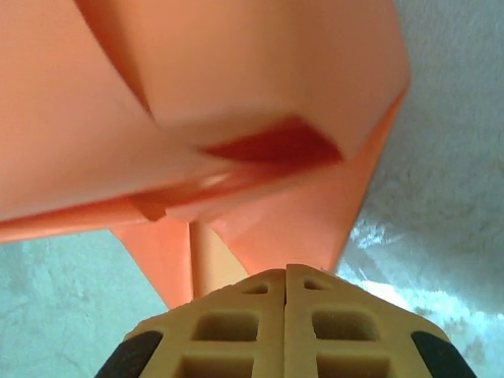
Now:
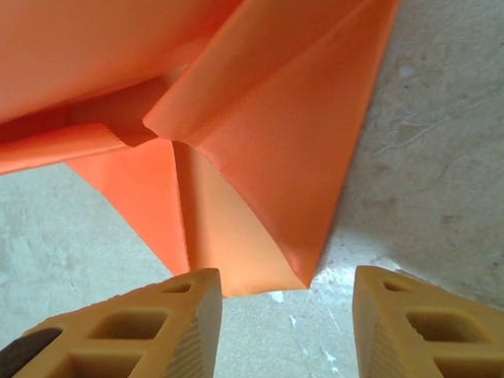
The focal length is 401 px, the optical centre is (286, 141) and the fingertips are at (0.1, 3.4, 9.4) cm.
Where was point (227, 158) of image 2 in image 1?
[234, 236]
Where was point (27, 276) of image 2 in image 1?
[46, 301]
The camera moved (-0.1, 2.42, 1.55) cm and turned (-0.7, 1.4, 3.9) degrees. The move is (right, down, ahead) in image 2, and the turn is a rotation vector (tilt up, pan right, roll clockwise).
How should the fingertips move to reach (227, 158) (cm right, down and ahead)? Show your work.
In image 1: (234, 236)
Lens distortion: small
With the camera's turn undone = (234, 236) rotated by (0.7, -1.4, -3.9) degrees = (231, 235)
Disparity in y = 235 - 158 = 77 px
Pixels from centre = 235 - 141 = 94 px
Depth = (focal length * move down - pixels from centre * move ahead) / disparity = (401 * 2.42 - 94 * 1.55) / 77 = (970.42 - 145.7) / 77 = 824.72 / 77 = 10.7 cm
Right of the camera = (x - centre x) * depth / focal length = (227 - 286) * 10.7 / 401 = -1.6 cm
Down from the camera = (y - centre y) * depth / focal length = (158 - 141) * 10.7 / 401 = 0.5 cm
From the fingertips = (right, down, depth) - fingertips = (-1.6, 0.5, 10.7) - (0.1, 3.4, 9.4) = (-1.7, -2.9, 1.3) cm
Is that point where the fingertips would close? no
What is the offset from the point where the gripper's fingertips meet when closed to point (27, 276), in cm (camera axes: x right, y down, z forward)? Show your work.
In image 1: (46, 301)
Lens distortion: small
With the camera's turn undone = (46, 301) rotated by (0.7, -1.4, -3.9) degrees = (45, 314)
Disparity in y = 314 - 276 = 38 px
Pixels from centre = 314 - 141 = 173 px
Depth = (focal length * move down - pixels from centre * move ahead) / disparity = (401 * 2.42 - 173 * 1.55) / 38 = (970.42 - 268.15) / 38 = 702.27 / 38 = 18.5 cm
Right of the camera = (x - centre x) * depth / focal length = (27 - 286) * 18.5 / 401 = -11.9 cm
Down from the camera = (y - centre y) * depth / focal length = (276 - 141) * 18.5 / 401 = 6.2 cm
From the fingertips = (right, down, depth) - fingertips = (-11.9, 6.2, 18.5) - (0.1, 3.4, 9.4) = (-12.0, 2.8, 9.1) cm
Is that point where the fingertips would close? no
